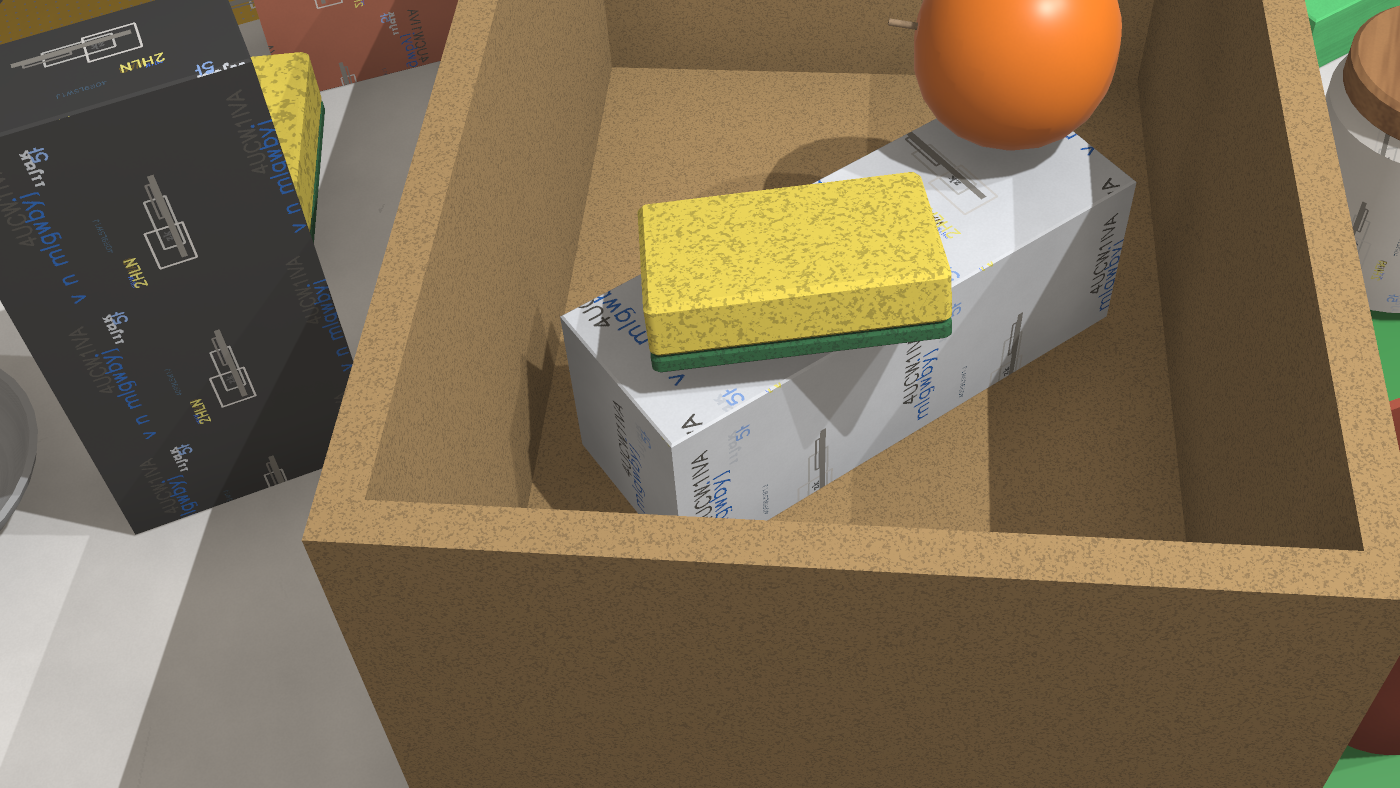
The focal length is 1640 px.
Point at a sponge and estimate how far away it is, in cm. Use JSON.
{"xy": [792, 272], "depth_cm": 51.1}
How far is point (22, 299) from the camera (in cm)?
50.2
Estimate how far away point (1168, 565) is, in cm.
37.5
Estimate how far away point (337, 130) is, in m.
0.73
